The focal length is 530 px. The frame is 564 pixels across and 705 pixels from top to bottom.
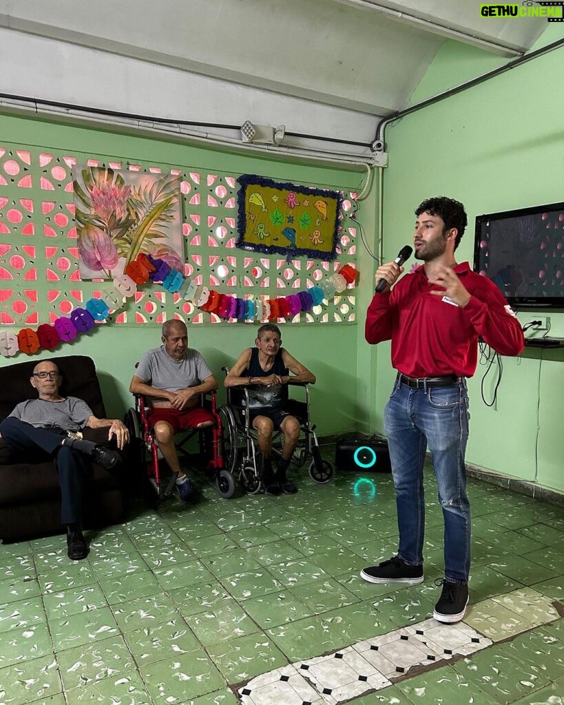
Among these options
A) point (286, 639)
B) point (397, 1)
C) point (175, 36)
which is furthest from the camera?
point (175, 36)

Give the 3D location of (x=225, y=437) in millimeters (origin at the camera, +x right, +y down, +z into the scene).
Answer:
(-450, 678, 4191)

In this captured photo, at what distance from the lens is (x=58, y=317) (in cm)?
372

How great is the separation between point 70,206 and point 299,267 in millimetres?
1891

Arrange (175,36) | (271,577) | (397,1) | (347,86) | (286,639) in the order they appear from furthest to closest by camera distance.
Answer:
(347,86) > (175,36) > (397,1) > (271,577) > (286,639)

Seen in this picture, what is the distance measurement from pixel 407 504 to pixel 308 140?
3.26m

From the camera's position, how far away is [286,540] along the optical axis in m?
2.87

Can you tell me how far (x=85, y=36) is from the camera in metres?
3.41

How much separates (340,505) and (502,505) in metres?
1.03

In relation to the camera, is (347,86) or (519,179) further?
(347,86)

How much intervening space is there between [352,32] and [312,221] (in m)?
1.43

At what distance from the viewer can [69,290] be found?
375cm

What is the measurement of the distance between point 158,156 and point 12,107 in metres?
0.99

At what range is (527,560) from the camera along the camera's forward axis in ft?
8.62

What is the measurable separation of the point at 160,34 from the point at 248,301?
1.99 meters

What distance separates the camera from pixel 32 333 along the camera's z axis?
11.9 ft

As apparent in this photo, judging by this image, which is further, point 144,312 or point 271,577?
point 144,312

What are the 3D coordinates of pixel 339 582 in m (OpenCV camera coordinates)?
(0.27, 1.07, 2.43)

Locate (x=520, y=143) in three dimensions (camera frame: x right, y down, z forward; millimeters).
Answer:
(1582, -1388, 3492)

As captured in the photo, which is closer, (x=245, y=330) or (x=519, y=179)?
(x=519, y=179)

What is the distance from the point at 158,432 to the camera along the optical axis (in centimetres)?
329

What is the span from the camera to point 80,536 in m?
2.75

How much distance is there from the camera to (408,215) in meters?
4.48
